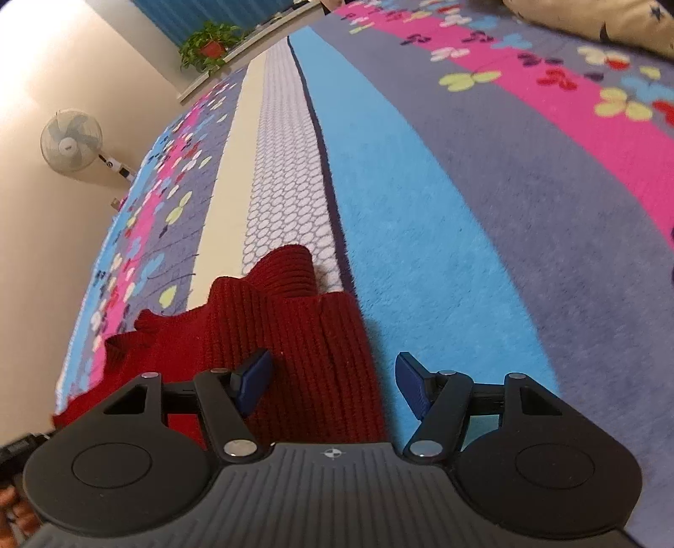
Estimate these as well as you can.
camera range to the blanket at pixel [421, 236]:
0.227 m
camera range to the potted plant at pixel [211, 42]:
1.481 m
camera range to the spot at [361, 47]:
0.549 m
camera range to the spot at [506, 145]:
0.229 m
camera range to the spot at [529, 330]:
0.155 m
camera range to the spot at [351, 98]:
0.414 m
